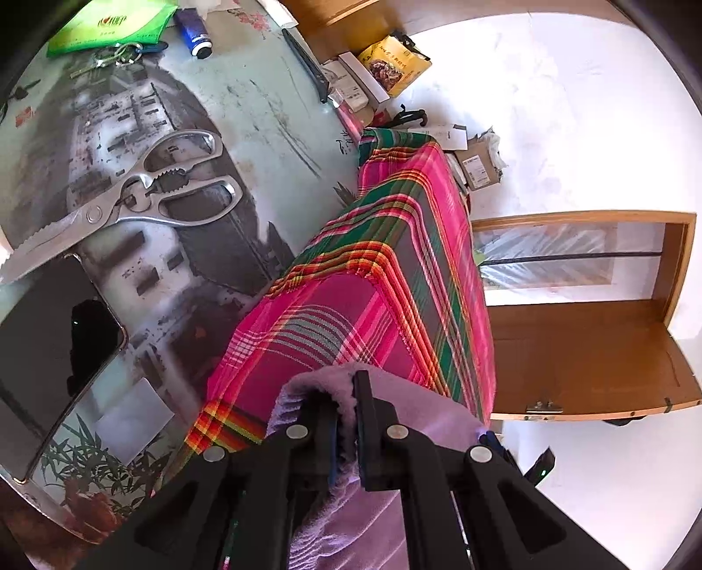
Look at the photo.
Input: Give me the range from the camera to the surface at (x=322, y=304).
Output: 5.7 inches.
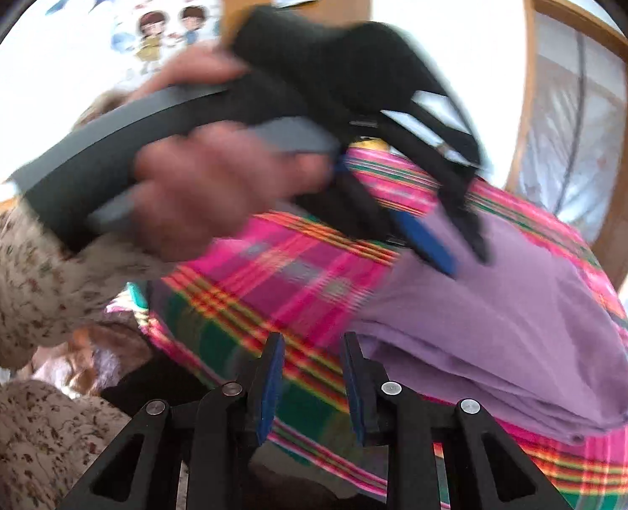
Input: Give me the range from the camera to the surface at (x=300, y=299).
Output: 7.6 inches.
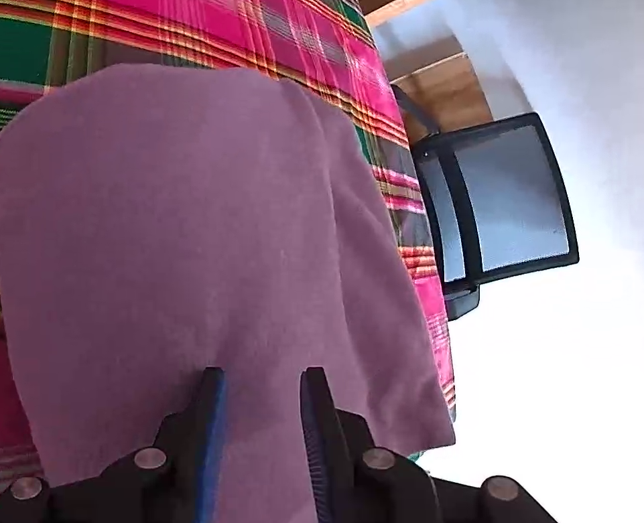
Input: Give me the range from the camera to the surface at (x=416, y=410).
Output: 9.0 inches.
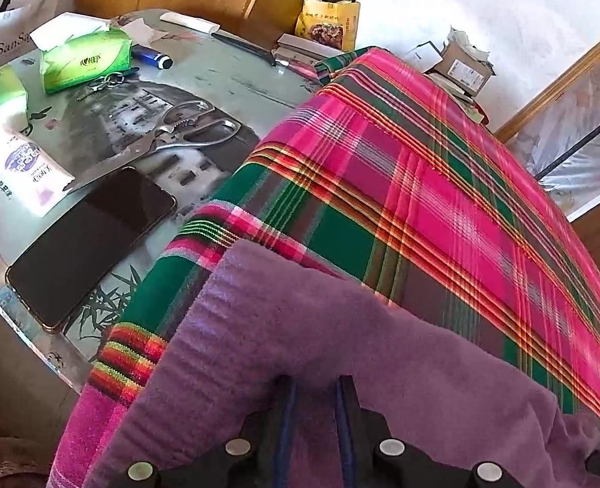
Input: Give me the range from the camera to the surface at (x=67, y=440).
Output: 3.2 inches.
